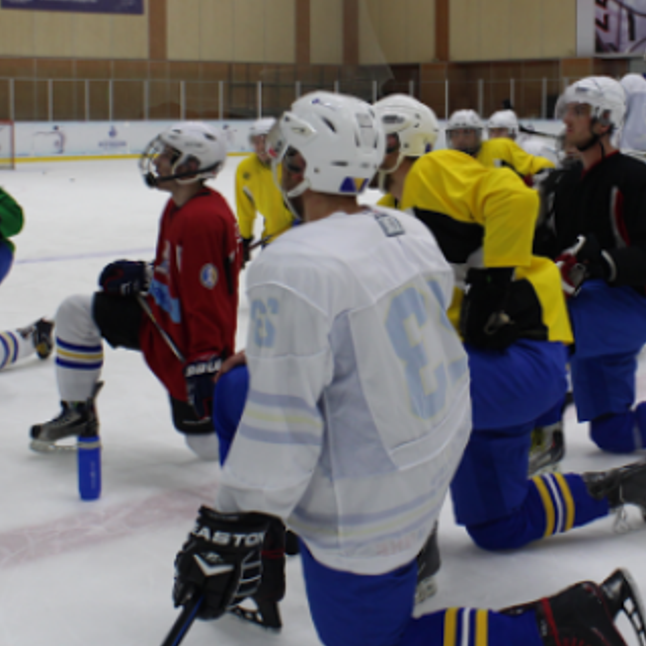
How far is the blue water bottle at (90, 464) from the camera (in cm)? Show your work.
Opposite edges: (88, 436), (89, 500)
Real size ≈ 19.2 cm
Size in the image = √((89 − 88)² + (500 − 436)²) = 64 px
Focal length ≈ 1140 px
Depth = focal length × real size / size in the image = 1140 × 19.2 / 64 = 342.0 cm
